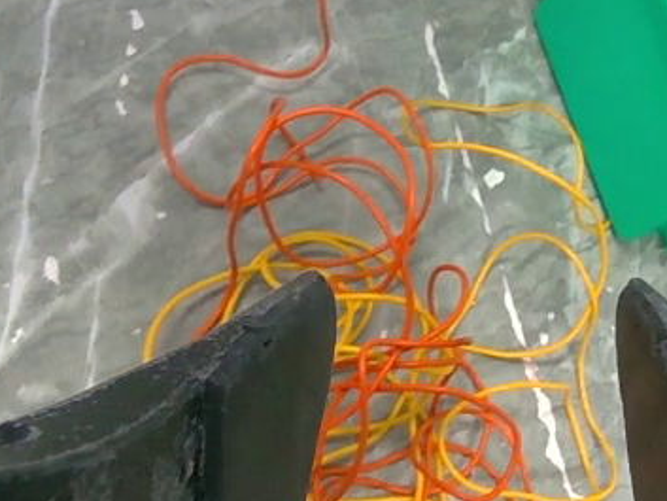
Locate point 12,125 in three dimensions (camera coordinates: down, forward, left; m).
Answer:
(-0.035, 0.247, 0.087)

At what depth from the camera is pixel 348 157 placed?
275 millimetres

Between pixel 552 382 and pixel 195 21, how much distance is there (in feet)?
0.550

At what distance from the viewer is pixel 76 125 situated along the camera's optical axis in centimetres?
25.2

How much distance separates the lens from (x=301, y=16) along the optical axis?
0.938ft

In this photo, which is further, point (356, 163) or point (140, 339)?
point (356, 163)

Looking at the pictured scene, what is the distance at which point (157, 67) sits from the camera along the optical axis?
0.265 m

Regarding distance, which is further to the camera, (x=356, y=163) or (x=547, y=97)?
(x=547, y=97)

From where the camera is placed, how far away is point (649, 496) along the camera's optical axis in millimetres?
111

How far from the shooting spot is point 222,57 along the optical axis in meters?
0.270

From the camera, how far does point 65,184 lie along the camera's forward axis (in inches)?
9.72

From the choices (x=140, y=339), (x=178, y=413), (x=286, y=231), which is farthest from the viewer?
(x=286, y=231)

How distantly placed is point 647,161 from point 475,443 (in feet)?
0.371

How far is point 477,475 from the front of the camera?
0.257 m

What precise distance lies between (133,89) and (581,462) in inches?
7.34

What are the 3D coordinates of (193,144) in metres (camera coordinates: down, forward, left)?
(-0.033, 0.261, 0.041)

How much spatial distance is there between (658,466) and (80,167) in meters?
0.191

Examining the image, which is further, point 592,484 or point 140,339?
point 592,484

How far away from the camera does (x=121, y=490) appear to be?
0.075m

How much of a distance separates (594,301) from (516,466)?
0.221 ft

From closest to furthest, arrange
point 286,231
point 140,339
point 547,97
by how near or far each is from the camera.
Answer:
point 140,339 → point 286,231 → point 547,97

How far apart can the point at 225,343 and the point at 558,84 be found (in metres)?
0.236

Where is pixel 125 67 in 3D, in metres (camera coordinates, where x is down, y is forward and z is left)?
(-0.056, 0.262, 0.061)
